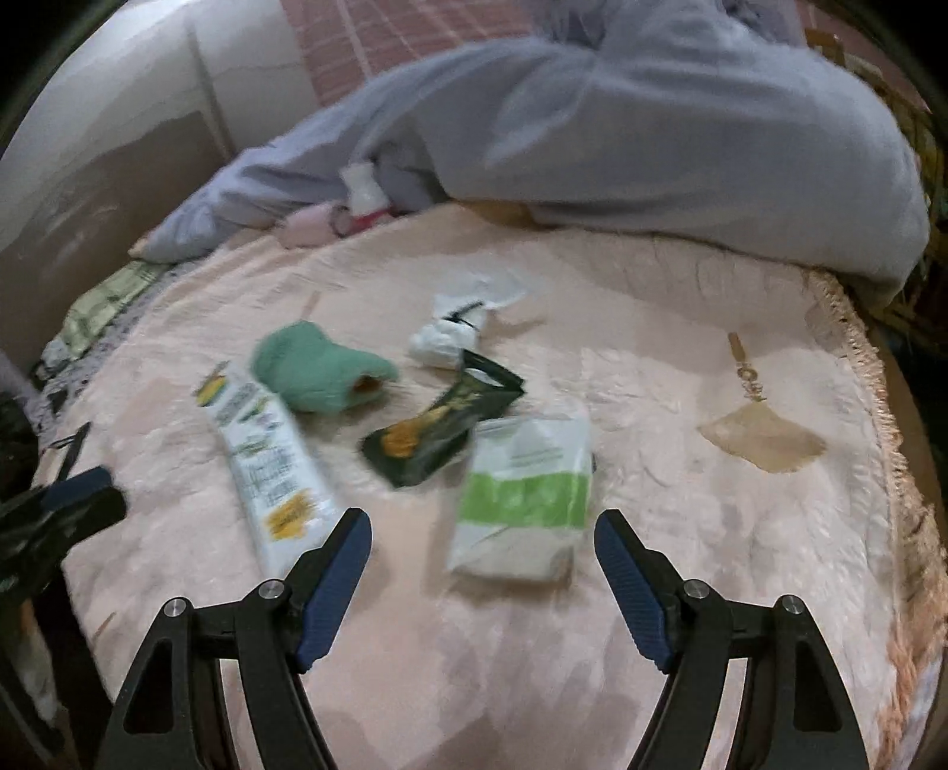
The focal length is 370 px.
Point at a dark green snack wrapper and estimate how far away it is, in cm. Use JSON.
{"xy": [439, 433], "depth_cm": 18.0}
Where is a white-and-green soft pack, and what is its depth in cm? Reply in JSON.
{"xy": [528, 498], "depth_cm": 14.6}
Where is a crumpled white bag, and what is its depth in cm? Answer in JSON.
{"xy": [451, 332], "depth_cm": 22.2}
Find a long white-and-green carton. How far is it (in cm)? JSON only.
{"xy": [267, 456], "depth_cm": 17.2}
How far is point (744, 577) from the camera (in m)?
0.108
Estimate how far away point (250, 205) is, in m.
0.482
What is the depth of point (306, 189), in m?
0.420
